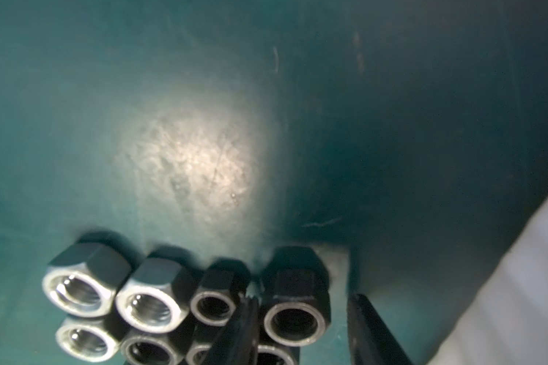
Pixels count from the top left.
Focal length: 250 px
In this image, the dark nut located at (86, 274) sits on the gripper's left.
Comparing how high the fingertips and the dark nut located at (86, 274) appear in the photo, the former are lower.
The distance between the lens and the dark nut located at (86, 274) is 8.3 centimetres.
